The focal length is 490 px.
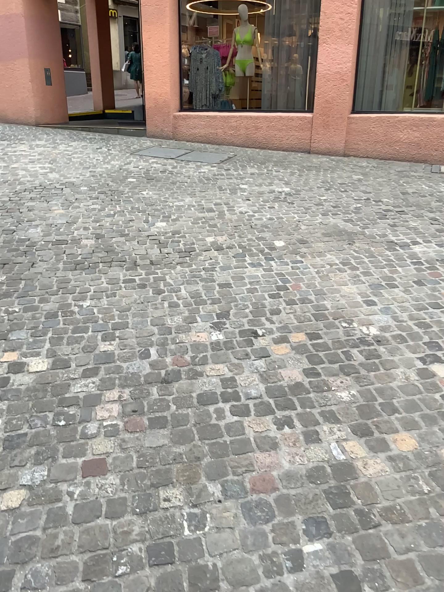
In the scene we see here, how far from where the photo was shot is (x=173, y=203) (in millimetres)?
4887

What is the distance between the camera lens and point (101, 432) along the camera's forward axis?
2.06 metres

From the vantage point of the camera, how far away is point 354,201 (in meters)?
5.00

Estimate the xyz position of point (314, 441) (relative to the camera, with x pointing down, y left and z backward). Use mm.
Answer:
(623, -383, -2016)

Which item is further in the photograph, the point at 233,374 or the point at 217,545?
the point at 233,374

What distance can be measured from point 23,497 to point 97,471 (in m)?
0.27

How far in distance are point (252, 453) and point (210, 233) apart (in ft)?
8.23

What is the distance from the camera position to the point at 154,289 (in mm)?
3254

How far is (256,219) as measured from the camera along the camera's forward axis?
14.8 feet

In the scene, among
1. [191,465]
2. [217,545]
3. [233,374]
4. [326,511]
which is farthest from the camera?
[233,374]

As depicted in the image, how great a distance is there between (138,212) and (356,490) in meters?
3.44

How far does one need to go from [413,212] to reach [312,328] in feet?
8.14

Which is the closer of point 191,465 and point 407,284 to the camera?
point 191,465

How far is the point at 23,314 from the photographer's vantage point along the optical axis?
2939 millimetres

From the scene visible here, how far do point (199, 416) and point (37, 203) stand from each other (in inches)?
135

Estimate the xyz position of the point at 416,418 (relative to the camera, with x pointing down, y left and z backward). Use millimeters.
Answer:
(560, -847, -2135)

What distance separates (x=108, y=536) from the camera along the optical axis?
64.1 inches

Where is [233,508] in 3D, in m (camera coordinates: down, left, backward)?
(0.77, -0.04, -1.72)

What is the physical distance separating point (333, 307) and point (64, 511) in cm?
192

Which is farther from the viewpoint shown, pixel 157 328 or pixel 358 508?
pixel 157 328

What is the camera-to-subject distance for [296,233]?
419 cm

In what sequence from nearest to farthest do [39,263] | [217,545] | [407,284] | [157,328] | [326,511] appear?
[217,545] < [326,511] < [157,328] < [407,284] < [39,263]

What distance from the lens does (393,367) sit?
97.6 inches
